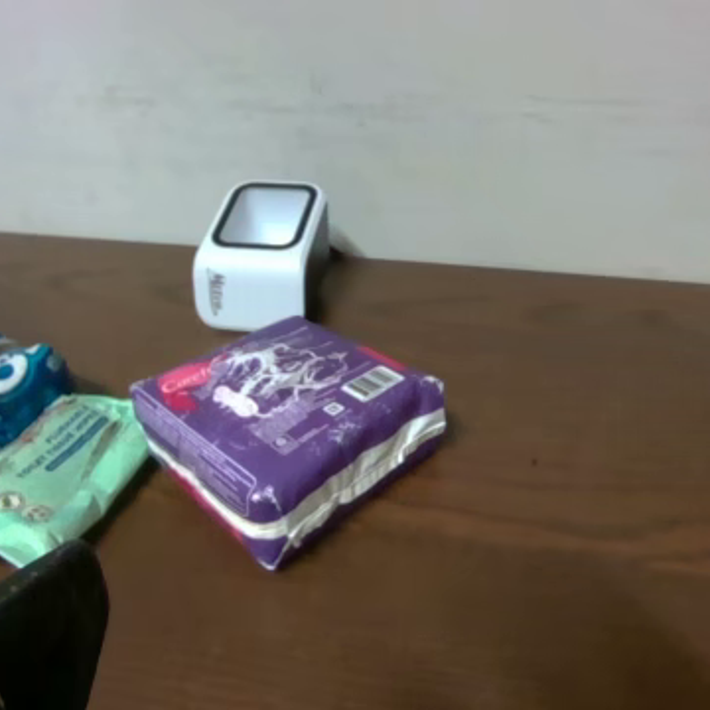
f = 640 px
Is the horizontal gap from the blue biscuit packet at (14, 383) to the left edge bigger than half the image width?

no

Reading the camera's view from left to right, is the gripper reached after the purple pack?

yes

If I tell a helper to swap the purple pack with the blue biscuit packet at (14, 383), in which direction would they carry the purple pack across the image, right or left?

left

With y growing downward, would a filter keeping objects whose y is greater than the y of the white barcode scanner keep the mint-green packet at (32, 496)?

yes

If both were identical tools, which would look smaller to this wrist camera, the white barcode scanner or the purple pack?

the white barcode scanner

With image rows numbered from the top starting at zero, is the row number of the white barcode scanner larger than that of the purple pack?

no

